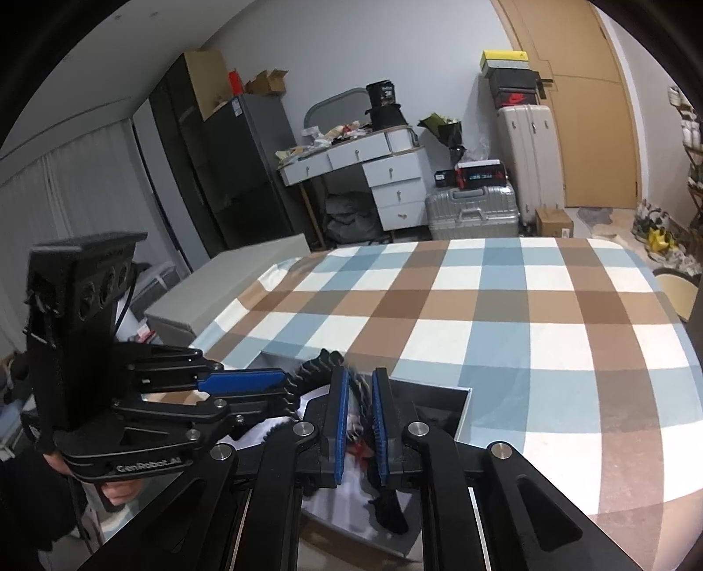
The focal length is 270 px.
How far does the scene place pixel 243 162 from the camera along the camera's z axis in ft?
5.64

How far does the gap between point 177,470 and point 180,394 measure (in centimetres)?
30.3

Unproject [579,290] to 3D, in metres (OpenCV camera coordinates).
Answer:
(0.265, -0.017, 0.247)

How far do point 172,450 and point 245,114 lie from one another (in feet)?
6.95

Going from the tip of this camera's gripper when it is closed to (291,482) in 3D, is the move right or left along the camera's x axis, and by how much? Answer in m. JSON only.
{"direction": "left", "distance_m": 0.018}

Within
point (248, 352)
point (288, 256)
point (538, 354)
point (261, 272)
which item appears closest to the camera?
point (538, 354)

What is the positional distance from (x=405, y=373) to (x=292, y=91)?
2.40 m

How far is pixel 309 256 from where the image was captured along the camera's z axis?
1.961 feet

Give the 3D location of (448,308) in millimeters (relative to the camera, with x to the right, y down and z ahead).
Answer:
(104, 5, 306)

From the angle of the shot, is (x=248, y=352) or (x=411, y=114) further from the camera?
(x=411, y=114)

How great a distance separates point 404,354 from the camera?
268 mm

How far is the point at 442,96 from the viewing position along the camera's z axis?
139.4cm

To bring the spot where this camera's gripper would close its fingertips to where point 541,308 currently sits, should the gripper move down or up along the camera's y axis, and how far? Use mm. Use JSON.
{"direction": "up", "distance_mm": 33}

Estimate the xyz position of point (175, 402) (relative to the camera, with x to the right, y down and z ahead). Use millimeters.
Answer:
(-261, 139, 303)

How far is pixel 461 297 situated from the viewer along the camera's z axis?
0.32 meters

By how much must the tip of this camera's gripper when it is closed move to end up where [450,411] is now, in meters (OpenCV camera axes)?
(0.054, 0.027, 0.018)

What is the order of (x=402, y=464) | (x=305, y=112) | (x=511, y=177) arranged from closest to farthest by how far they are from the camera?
(x=402, y=464) → (x=511, y=177) → (x=305, y=112)

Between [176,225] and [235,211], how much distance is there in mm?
1119

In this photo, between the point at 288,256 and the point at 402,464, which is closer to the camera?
the point at 402,464

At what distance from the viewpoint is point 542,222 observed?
1.02m

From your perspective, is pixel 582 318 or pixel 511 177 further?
pixel 511 177

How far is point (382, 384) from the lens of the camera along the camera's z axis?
0.10m

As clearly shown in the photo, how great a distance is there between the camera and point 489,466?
0.06 metres

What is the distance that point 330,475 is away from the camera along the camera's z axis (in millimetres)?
65

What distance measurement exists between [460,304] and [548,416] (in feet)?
0.57

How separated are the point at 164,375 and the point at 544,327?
1.081 feet

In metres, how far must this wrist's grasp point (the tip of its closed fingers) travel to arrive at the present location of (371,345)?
0.17
